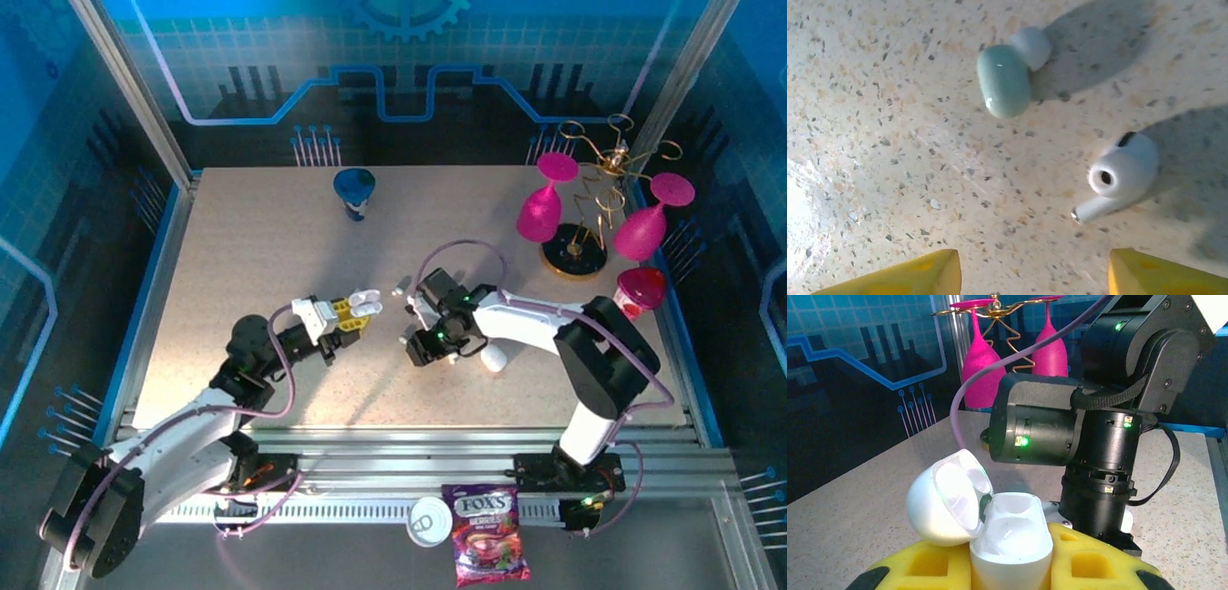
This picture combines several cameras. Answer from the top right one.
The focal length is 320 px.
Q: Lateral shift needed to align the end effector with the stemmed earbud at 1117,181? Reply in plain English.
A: Around 2.3 cm to the right.
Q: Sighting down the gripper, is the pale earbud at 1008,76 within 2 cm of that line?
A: No.
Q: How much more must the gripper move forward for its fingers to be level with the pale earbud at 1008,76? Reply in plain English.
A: 1.9 cm forward.
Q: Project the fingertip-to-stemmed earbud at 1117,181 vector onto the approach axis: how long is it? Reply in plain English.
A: Roughly 0.6 cm ahead of the tips.
